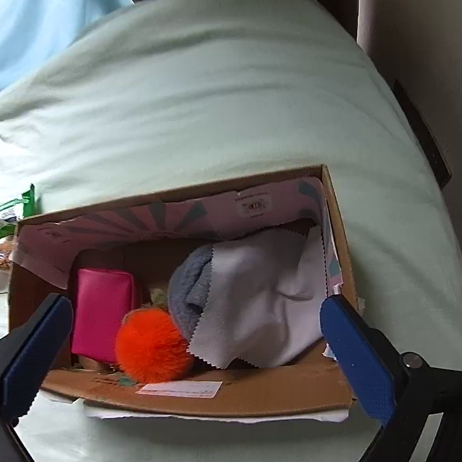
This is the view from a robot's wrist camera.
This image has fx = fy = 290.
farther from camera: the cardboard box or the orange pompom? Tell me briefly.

The cardboard box is further away.

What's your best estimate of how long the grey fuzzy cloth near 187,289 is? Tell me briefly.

I'd guess 6.7 centimeters.

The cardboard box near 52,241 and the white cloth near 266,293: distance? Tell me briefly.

My estimate is 22.7 centimeters.

